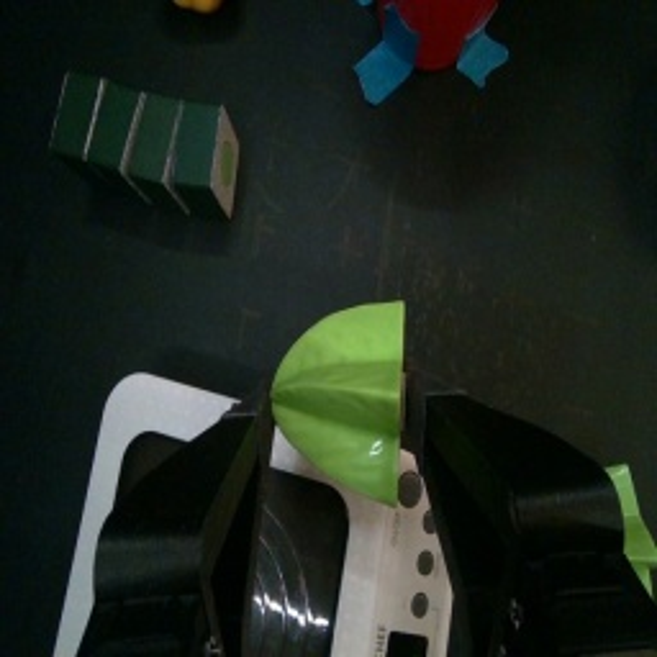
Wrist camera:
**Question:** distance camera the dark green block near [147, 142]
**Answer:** 0.203 m

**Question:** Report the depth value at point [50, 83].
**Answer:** 0.252 m

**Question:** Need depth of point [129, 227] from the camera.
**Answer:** 0.243 m

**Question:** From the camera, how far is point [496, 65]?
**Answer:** 0.251 m

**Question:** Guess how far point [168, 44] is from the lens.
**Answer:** 0.253 m

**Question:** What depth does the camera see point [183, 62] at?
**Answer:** 0.252 m

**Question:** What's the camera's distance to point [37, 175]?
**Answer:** 0.247 m

